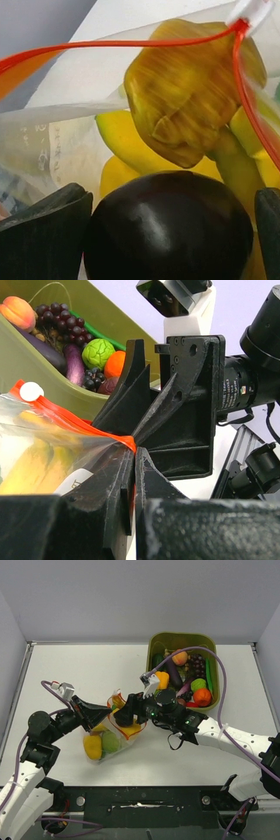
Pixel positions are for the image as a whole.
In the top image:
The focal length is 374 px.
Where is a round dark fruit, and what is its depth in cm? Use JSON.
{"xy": [168, 253], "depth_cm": 12.1}
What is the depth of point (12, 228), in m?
0.086
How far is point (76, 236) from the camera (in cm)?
12.9
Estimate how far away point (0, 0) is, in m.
0.540
